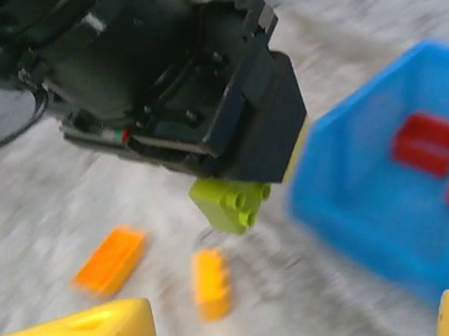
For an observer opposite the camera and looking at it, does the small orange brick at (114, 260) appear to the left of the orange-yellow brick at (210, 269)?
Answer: no
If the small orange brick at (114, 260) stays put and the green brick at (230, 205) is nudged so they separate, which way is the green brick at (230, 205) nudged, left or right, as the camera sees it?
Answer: right
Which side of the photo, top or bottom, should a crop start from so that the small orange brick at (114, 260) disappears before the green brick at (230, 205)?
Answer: bottom
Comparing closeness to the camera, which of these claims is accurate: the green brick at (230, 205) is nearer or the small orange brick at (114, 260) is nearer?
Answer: the green brick is nearer
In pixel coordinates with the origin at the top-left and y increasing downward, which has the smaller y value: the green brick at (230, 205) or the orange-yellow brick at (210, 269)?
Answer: the green brick
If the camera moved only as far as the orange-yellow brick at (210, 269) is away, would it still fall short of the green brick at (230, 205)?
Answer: no
